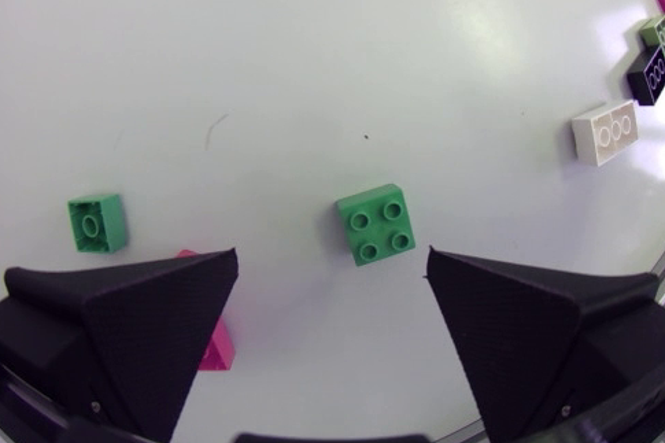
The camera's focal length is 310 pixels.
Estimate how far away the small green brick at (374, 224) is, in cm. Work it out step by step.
Physical size ≈ 3.2 cm
Edge pixels: (346, 234), (408, 213)
Apparent size = √((408 - 346)² + (234 - 213)²) = 65 px
Depth = focal length × physical size / apparent size = 310 × 3.2 / 65 = 15.3 cm
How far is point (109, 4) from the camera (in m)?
0.142
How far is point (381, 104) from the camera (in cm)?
15.7
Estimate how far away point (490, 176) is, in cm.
16.4
